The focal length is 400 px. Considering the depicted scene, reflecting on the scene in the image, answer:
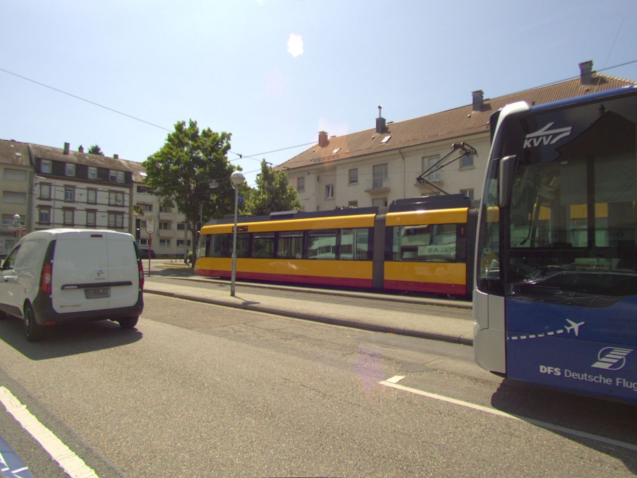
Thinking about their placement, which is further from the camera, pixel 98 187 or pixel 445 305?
pixel 98 187

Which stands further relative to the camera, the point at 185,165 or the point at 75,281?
the point at 185,165

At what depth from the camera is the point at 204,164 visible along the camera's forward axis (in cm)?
3072

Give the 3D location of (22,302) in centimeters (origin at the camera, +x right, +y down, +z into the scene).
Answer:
(-463, 96, 604)

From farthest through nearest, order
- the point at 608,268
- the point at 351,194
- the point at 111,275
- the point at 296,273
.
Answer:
1. the point at 351,194
2. the point at 296,273
3. the point at 111,275
4. the point at 608,268

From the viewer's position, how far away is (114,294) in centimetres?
611

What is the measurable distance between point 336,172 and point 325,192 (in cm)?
261

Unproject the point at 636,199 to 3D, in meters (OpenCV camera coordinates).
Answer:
(2.74, -0.33, 3.54)

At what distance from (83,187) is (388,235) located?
188 ft

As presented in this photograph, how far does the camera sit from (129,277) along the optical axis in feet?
20.6

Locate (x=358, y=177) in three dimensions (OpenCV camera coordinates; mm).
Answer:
(3575, -5330, 35916)

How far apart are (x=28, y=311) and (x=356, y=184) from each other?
31403 mm

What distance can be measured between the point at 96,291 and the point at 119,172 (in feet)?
206

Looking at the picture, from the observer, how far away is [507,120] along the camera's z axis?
13.5 ft

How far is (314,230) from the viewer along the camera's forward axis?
16753mm

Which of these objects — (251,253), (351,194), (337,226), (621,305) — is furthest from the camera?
(351,194)

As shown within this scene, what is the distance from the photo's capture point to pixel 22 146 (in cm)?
5631

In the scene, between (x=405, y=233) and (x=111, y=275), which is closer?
(x=111, y=275)

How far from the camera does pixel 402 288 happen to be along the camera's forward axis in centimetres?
1395

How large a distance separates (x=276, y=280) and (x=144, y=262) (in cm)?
1151

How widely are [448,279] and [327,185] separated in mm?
26912

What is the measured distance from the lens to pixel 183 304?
10784 mm

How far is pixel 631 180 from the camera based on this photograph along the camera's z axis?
11.0 ft
